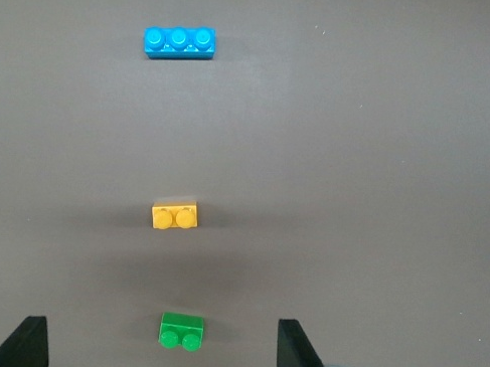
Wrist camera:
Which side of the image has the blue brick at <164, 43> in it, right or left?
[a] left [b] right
[a] left

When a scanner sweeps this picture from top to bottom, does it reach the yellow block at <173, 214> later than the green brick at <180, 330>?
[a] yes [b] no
[b] no

